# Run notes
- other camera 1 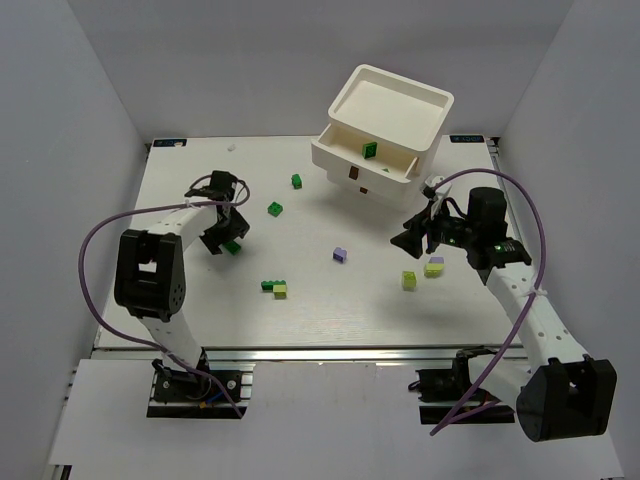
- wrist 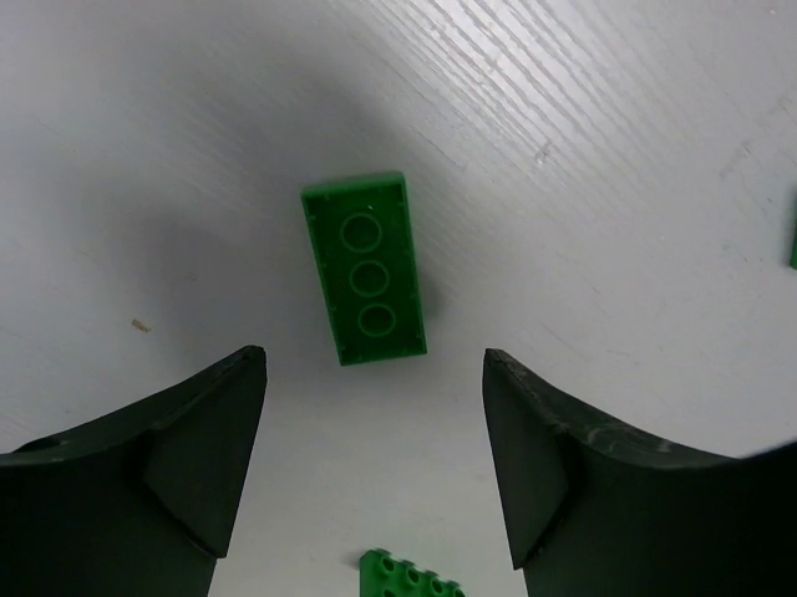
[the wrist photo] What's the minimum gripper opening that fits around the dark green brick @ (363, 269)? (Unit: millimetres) 31
